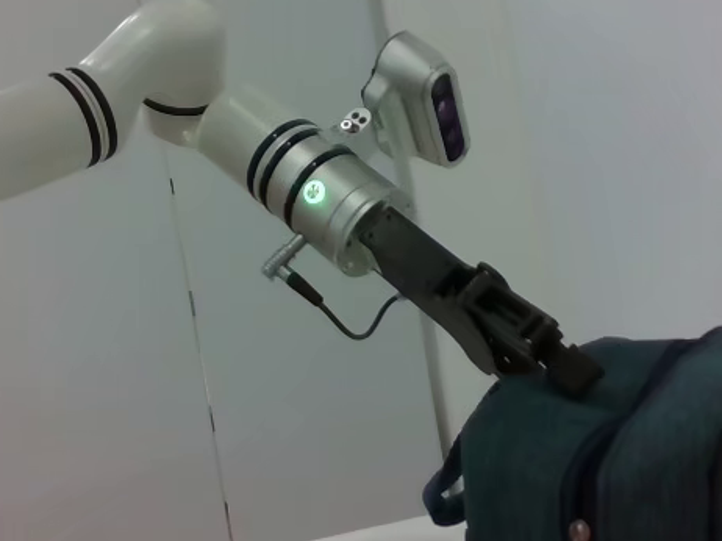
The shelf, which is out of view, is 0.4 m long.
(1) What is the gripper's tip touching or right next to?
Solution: The top of the dark teal bag
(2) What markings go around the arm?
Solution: Black bands ring the arm in several places.
(3) I want to know how far the point at 97,380 is from the camera. I need it in meters.
Solution: 1.42 m
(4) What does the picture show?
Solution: A pale robot arm with a black gripper reaches down to a dark teal fabric bag in front of a pale wall.
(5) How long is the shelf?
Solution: The shelf is 0.4 m long.
(6) Please tell me the depth of the white panelled wall at pixel 16,427 as seen from the camera. I need it in meters.
Solution: 1.42 m
(7) What is the distance between the camera and the point at 49,366? I need it in meters.
Solution: 1.41 m
